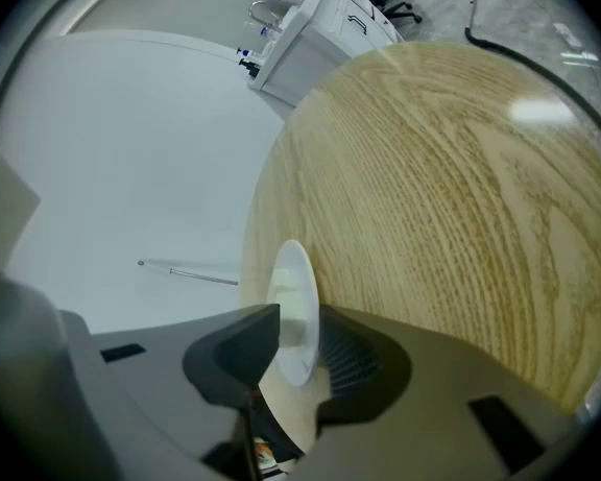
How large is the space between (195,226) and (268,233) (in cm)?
56.6

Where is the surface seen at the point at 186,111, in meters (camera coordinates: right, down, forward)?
(-0.512, -0.566, 0.474)

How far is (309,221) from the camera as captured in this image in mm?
166

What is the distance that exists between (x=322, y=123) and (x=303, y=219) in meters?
0.121

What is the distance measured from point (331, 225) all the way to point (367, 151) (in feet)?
0.223

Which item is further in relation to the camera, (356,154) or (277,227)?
(277,227)

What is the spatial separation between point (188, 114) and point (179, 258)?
2.186 feet

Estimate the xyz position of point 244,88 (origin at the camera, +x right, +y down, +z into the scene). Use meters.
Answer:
(-0.277, -0.744, 0.551)

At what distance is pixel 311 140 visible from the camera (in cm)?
18.1

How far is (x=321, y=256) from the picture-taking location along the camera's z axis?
14.3cm

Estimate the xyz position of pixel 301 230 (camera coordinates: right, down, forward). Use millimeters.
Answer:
(1, -12, 180)

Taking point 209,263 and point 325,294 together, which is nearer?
point 325,294

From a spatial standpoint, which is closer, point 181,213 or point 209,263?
point 181,213

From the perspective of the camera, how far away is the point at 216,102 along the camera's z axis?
522 millimetres

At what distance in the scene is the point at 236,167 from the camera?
66.2 centimetres

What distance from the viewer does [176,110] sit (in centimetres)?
45.2

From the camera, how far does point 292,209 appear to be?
205 millimetres

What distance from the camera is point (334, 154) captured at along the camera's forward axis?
0.139m

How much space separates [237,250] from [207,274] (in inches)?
7.82

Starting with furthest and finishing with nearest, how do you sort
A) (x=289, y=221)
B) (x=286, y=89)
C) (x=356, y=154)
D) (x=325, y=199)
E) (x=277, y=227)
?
(x=286, y=89) → (x=277, y=227) → (x=289, y=221) → (x=325, y=199) → (x=356, y=154)

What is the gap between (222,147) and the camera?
60.6cm

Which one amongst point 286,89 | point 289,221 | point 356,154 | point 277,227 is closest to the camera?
point 356,154

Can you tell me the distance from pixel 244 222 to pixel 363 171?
0.725 metres
